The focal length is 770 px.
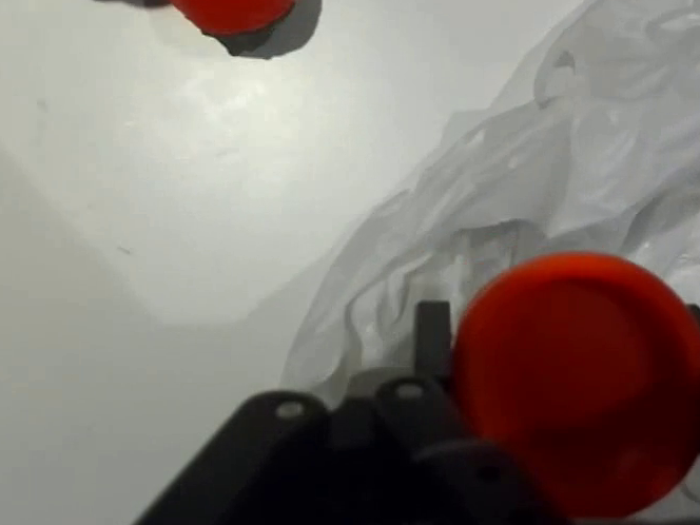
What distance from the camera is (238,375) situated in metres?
0.293

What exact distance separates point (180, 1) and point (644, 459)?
20.0 centimetres

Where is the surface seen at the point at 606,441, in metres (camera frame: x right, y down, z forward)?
(0.048, 0.033, 0.141)

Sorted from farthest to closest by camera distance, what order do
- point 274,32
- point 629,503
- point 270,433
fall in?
point 274,32, point 629,503, point 270,433

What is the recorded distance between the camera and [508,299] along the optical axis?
14.6cm

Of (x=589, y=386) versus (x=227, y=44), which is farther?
(x=227, y=44)

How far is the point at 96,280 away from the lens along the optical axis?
0.296m

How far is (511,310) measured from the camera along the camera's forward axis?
0.146 m

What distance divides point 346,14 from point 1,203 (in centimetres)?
14.5

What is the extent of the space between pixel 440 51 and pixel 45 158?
0.151 meters

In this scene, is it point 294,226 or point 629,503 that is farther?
point 294,226

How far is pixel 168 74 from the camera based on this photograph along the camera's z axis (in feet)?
0.950

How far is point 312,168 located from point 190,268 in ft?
0.192

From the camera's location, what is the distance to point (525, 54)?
27.5cm

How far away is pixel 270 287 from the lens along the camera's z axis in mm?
290

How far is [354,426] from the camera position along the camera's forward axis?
0.124 metres

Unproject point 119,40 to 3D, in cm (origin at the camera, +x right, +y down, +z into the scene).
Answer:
(-8.4, -8.2, 29.1)

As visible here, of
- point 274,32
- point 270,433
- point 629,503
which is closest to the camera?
point 270,433

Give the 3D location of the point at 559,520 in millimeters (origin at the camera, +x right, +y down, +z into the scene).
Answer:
(24, 29, 87)

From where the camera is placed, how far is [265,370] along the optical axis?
292 mm

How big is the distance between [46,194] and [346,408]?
0.207 meters
